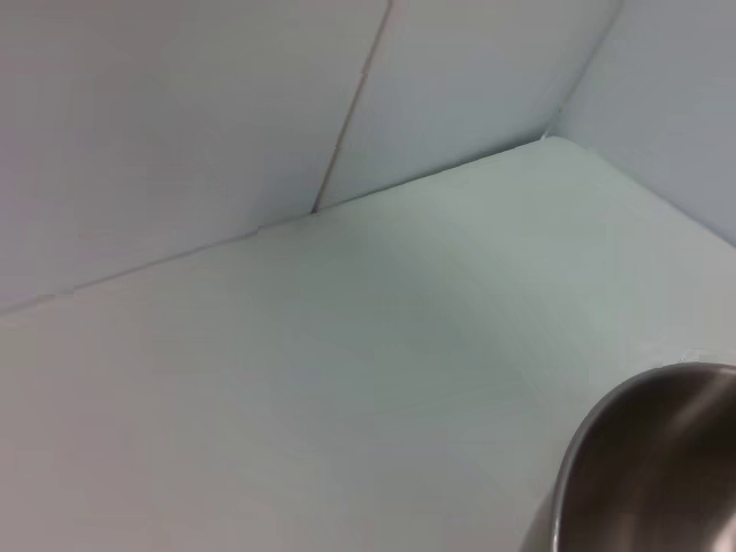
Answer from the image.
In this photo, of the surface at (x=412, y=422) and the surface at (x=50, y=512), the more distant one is the surface at (x=412, y=422).
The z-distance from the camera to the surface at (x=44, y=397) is twelve inches.
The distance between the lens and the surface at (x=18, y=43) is ten inches.
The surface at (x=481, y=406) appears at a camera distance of sixteen inches.
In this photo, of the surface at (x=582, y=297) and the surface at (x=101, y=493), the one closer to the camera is the surface at (x=101, y=493).
